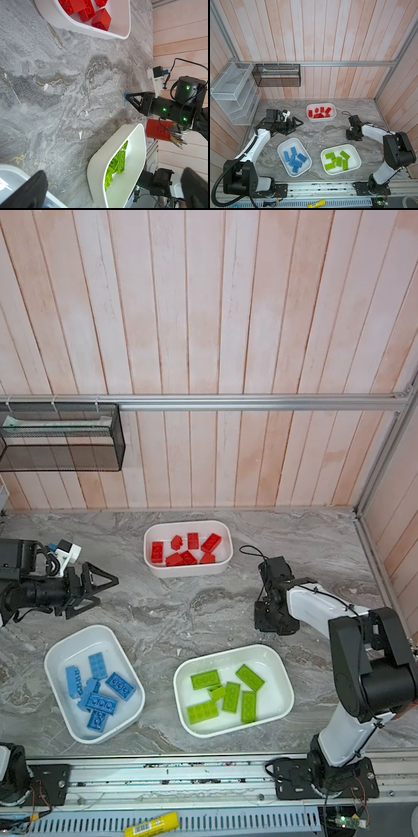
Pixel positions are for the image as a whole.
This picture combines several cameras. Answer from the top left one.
[request] how far till the fingertips are even with the lego @ (126, 100)
(A) 131 mm
(B) 387 mm
(C) 76 mm
(D) 225 mm
[reply] B
[request] Q: lateral offset of the lego @ (126, 100) from the end effector's fingertips.
(A) left by 54 mm
(B) right by 54 mm
[reply] B
